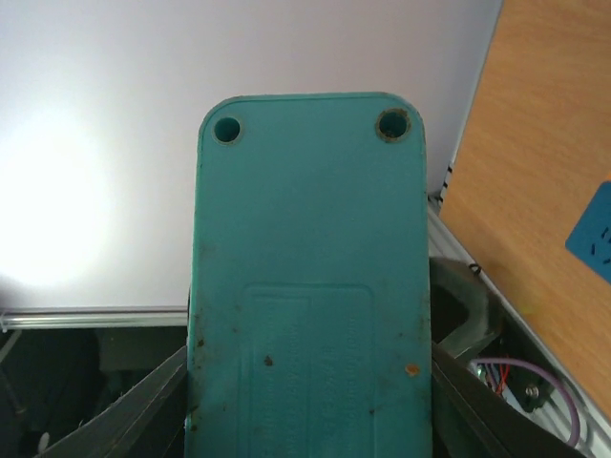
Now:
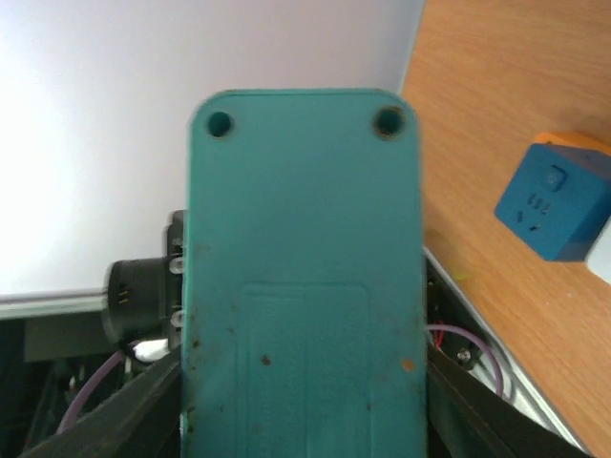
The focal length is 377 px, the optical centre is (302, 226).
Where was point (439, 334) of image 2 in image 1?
[505, 368]
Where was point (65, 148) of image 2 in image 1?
[156, 178]
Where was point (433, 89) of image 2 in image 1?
[498, 127]
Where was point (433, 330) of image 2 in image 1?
[499, 364]
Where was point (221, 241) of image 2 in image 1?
moved
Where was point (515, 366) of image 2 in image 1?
[590, 407]
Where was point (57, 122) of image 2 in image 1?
[152, 156]
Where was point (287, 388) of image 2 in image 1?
moved
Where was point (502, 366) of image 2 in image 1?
[577, 407]
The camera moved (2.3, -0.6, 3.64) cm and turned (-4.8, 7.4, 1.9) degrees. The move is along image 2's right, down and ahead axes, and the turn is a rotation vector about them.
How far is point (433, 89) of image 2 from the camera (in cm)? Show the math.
Same point in image 1: (498, 127)
Lens distortion: small
Without the rotation = (498, 127) rotated by (4.8, -7.4, -1.9) degrees = (440, 93)
Disparity in x = 440 − 433 = 7 px, too small to triangulate
Depth by eye ≈ 49.1 cm
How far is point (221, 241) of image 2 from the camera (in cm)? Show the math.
Same point in image 1: it moved, so can't triangulate
Depth by eye ≈ 8.4 cm
